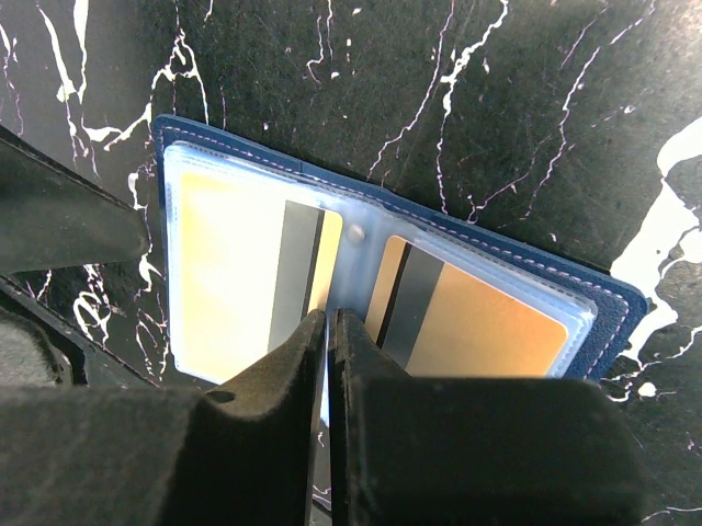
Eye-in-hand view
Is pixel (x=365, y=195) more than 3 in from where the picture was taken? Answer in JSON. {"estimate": true}
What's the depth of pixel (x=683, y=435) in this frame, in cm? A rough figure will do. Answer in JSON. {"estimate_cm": 12}
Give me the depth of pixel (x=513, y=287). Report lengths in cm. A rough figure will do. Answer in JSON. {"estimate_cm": 11}
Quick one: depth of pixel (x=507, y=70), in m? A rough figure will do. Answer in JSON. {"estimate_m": 0.10}
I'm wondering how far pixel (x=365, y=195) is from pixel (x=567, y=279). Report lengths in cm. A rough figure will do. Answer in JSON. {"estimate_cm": 6}
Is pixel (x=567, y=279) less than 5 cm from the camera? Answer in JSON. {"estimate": false}
